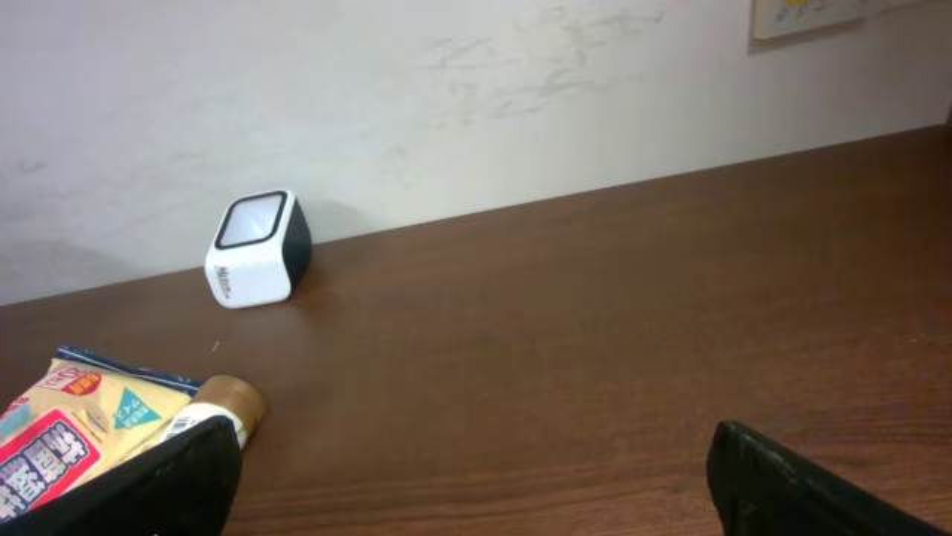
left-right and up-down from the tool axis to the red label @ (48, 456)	25.1 cm to the left and 14.8 cm down.
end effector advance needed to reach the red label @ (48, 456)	13.7 cm.
